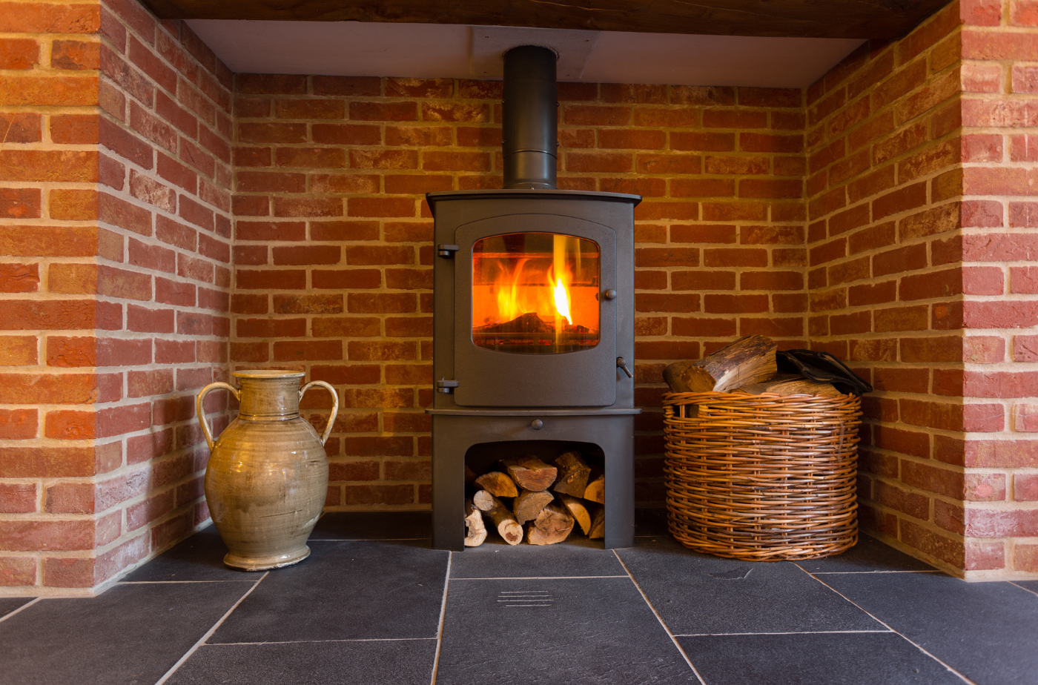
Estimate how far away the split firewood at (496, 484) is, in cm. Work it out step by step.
Endpoints: (478, 476), (518, 495)
Physical size ~ 13.8 cm
Size in pixels = sqrt((518 - 478)**2 + (495 - 476)**2) = 44 px
Focal length ~ 590 px
Depth = focal length * physical size / size in pixels = 590 * 13.8 / 44 = 185.0 cm
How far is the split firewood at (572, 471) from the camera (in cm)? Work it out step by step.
Endpoints: (573, 450), (573, 496)
Physical size ~ 14.5 cm
Size in pixels = 496 - 450 = 46 px
Depth = focal length * physical size / size in pixels = 590 * 14.5 / 46 = 186.0 cm
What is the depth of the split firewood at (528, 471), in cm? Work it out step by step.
Endpoints: (499, 460), (549, 486)
Physical size ~ 17.5 cm
Size in pixels = sqrt((549 - 499)**2 + (486 - 460)**2) = 56 px
Depth = focal length * physical size / size in pixels = 590 * 17.5 / 56 = 184.4 cm
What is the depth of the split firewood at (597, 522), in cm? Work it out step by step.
Endpoints: (598, 504), (596, 539)
Physical size ~ 10.9 cm
Size in pixels = sqrt((598 - 596)**2 + (539 - 504)**2) = 35 px
Depth = focal length * physical size / size in pixels = 590 * 10.9 / 35 = 183.7 cm
